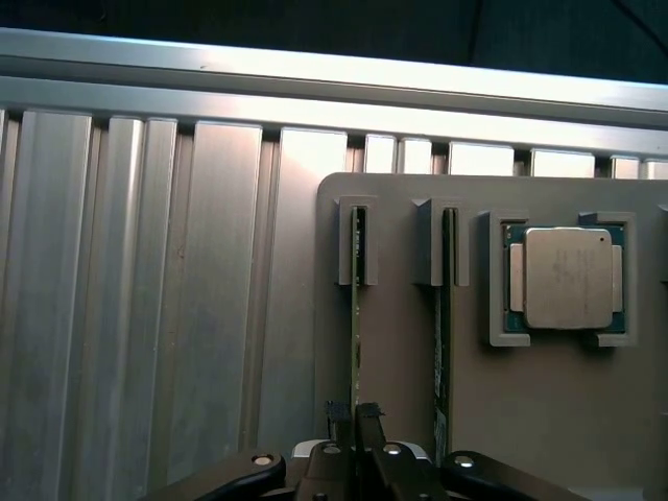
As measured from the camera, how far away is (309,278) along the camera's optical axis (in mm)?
187

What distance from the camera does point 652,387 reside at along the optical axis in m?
0.186

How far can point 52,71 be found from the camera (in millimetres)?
190

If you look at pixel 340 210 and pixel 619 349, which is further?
pixel 619 349

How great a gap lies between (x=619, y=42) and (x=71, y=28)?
1.438 metres

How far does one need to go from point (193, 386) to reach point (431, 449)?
11.0 cm

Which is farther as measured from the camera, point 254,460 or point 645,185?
point 645,185

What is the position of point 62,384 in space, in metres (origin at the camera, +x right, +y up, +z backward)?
(-0.122, -0.058, -0.183)

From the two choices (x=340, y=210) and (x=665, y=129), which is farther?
(x=665, y=129)

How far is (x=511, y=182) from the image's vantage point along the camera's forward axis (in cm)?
18.8

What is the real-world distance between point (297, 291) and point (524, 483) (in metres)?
0.122

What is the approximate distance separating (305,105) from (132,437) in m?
0.172

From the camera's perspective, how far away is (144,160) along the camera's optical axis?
189 mm

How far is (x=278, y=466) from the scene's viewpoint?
88 mm

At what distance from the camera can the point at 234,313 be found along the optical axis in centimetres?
18.7

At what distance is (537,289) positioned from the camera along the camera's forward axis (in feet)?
0.561

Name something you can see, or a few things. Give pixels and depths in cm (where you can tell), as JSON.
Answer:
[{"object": "grey holder", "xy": [521, 416], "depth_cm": 18.3}, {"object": "ram", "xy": [356, 334]}, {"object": "tabletop", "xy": [156, 313], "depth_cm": 18.6}]

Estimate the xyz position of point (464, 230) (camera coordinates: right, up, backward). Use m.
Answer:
(0.052, 0.010, -0.162)
